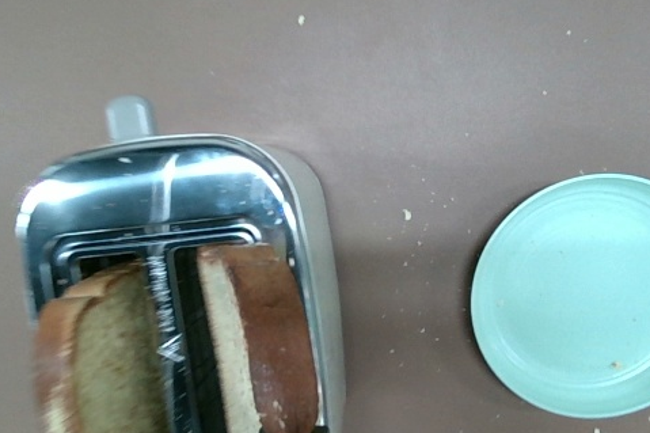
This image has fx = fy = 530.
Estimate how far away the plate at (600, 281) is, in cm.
43.6
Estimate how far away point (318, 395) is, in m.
0.15
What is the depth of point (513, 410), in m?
0.46
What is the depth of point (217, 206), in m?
0.26
